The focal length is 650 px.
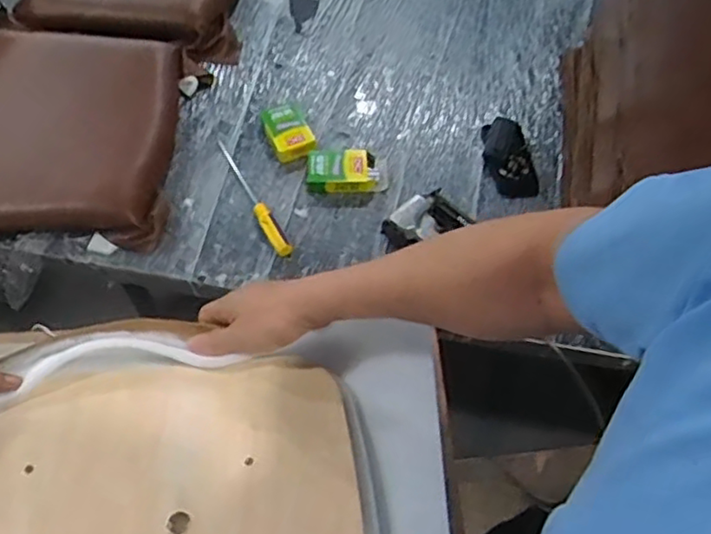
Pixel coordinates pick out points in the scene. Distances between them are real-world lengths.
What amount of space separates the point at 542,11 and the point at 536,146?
37.8cm

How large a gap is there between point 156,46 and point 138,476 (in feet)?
3.32

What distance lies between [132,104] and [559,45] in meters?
0.92

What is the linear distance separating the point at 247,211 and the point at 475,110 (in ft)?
1.66

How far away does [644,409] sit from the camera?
308 millimetres

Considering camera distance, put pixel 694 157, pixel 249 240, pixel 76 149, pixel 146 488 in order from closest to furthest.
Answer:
pixel 146 488
pixel 694 157
pixel 249 240
pixel 76 149

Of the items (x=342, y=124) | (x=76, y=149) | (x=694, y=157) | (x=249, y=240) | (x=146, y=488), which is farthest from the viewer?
(x=76, y=149)

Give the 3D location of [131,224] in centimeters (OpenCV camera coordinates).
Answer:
(-38.8, -7.4, 112.9)

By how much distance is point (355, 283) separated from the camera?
0.55 metres

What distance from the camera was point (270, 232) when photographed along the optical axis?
1137 mm

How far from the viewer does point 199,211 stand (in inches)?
46.51

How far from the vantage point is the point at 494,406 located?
1.63m

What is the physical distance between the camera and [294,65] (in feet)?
4.53

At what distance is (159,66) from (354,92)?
402 mm

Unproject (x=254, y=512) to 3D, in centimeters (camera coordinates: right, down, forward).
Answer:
(-8.6, 21.0, 55.8)

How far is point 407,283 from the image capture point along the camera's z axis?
0.53 m

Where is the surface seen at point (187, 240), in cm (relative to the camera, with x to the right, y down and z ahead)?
(-29.5, -4.7, 115.0)

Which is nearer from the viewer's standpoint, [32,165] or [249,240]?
[249,240]

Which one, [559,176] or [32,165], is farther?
[32,165]

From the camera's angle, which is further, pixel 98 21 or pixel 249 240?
pixel 98 21

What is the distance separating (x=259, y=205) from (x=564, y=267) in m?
0.81

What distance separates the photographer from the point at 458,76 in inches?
53.60

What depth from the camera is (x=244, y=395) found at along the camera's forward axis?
61.0cm
